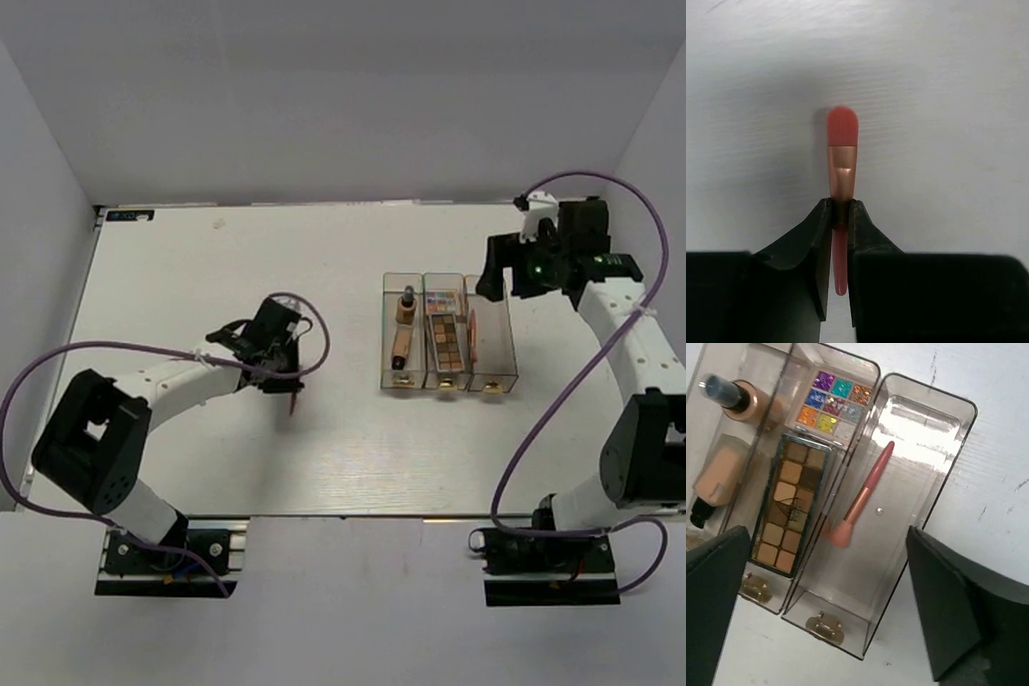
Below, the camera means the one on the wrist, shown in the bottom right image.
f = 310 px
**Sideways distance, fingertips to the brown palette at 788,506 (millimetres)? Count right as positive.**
-43

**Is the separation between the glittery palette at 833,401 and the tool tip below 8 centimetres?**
No.

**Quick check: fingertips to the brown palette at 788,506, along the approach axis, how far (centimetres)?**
10.0

